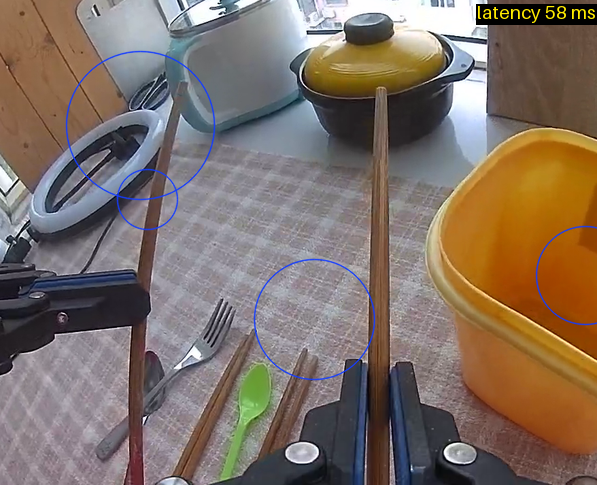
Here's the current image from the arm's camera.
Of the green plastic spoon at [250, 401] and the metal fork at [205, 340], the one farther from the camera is the metal fork.
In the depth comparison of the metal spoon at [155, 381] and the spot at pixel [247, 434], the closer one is the spot at pixel [247, 434].
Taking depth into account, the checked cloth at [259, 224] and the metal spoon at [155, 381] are 175 mm apart.
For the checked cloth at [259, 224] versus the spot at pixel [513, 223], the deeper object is the checked cloth at [259, 224].
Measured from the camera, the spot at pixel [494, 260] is 224 mm away.
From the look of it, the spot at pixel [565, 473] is 187 mm from the camera.
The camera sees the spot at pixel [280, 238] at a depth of 384 mm.
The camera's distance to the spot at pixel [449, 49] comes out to 384 mm.
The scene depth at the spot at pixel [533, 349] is 121 mm.
